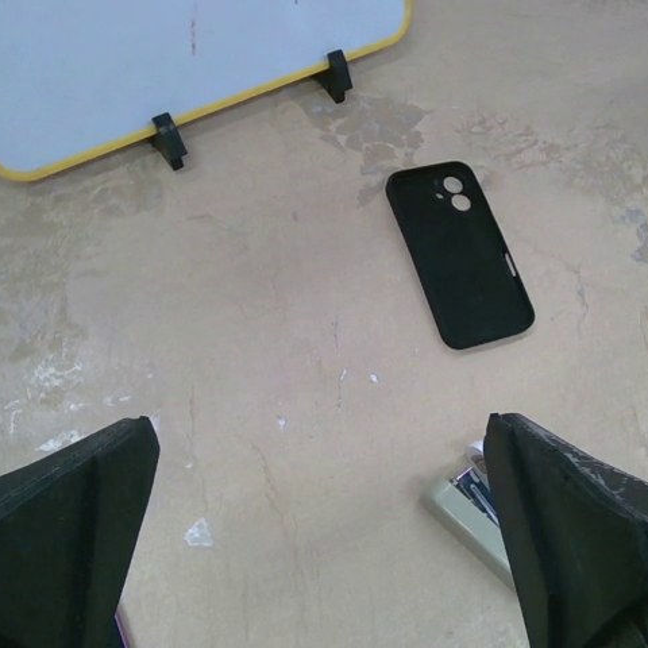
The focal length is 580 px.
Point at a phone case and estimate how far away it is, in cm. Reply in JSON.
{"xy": [456, 249], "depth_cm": 45.1}
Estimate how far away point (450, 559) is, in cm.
37.2
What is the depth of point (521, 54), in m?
0.546
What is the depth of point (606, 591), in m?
0.084
